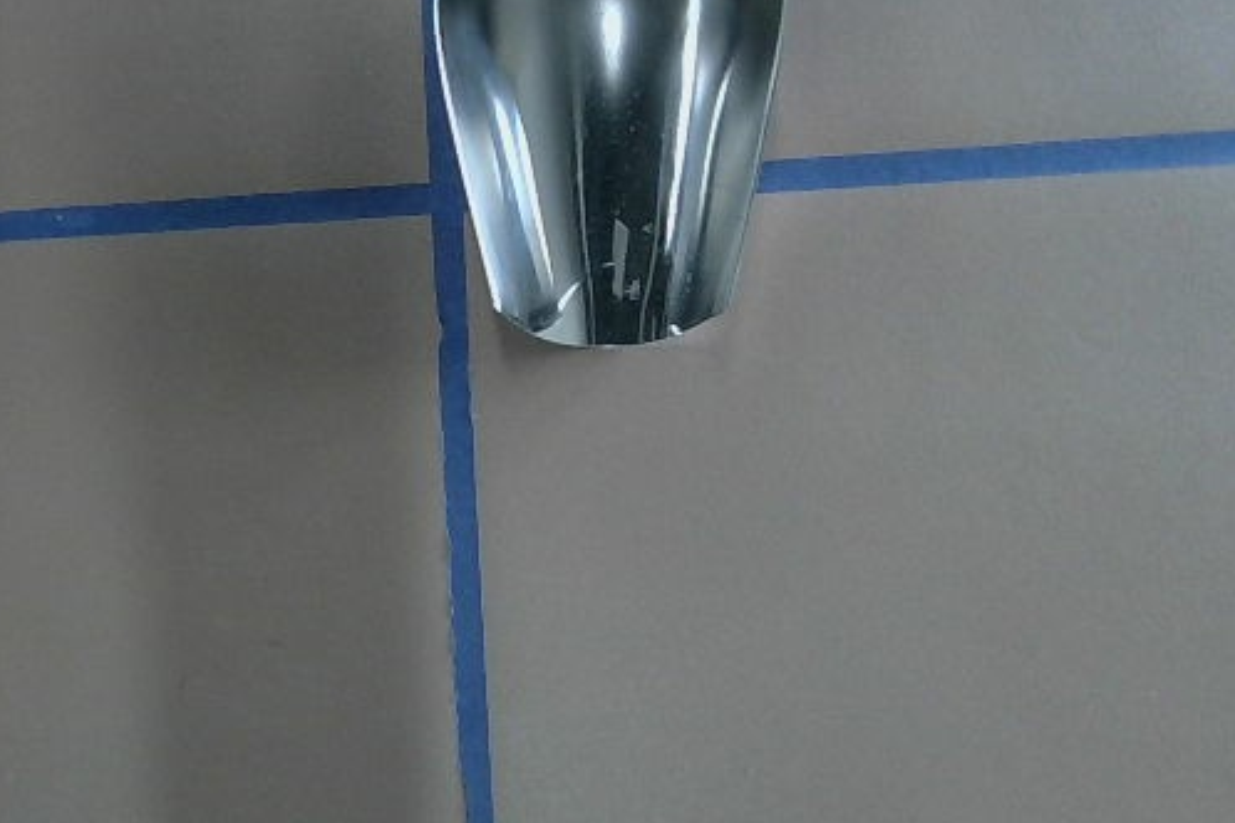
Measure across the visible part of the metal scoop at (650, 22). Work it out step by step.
Actual size ~ 9.6 cm
Endpoints: (435, 22), (782, 22)
Apparent size = 782 - 435 = 347 px
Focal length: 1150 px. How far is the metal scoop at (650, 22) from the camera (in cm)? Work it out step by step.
Distance = focal length * actual size / apparent size = 1150 * 9.6 / 347 = 31.8 cm
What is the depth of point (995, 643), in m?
0.34
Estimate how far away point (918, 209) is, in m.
0.35
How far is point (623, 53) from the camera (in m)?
0.33
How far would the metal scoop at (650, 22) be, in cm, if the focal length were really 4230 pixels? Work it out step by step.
Distance = focal length * actual size / apparent size = 4230 * 9.6 / 347 = 117.0 cm
